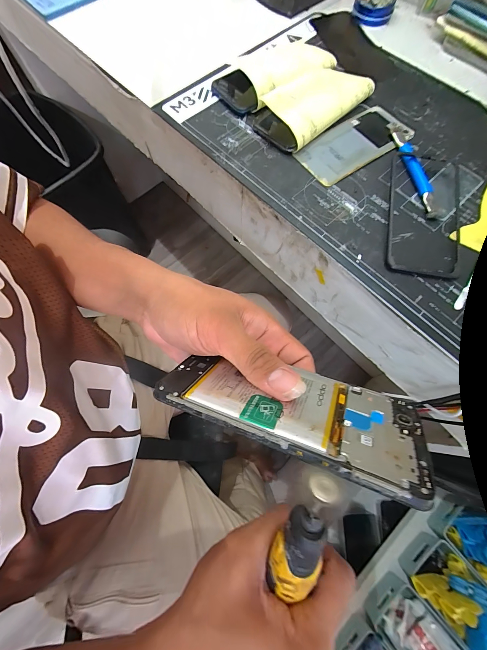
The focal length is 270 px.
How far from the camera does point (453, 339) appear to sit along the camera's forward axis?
26.2 cm

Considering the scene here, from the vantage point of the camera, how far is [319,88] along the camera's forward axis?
34.6cm

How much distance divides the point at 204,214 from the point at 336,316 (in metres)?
1.058

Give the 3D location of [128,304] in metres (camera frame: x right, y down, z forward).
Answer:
(-0.093, -0.017, 0.221)

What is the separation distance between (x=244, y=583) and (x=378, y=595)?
600mm

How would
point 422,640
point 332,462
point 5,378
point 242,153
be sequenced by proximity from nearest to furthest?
point 332,462, point 5,378, point 242,153, point 422,640

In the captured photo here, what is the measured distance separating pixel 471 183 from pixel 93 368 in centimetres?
47.8

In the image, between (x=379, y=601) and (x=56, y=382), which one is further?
(x=379, y=601)

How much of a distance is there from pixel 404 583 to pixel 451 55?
0.910m

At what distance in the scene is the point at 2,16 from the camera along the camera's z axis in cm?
57.0

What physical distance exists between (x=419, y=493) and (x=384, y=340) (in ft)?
0.745

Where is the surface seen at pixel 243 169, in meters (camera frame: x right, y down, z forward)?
(0.000, -0.192, 0.338)

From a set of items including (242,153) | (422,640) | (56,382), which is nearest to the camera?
(56,382)

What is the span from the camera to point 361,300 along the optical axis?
304 millimetres

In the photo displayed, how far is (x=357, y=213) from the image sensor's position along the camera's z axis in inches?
12.32

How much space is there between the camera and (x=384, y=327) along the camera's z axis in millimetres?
304

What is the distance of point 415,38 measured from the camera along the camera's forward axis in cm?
43.8

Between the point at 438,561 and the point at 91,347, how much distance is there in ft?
2.573

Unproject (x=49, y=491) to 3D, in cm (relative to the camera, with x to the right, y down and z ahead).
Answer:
(-15.8, 13.6, 22.3)

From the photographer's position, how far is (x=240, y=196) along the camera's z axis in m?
0.352

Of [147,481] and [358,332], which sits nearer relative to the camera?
[358,332]

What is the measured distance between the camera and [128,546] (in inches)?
13.71

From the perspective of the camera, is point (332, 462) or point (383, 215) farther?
point (383, 215)
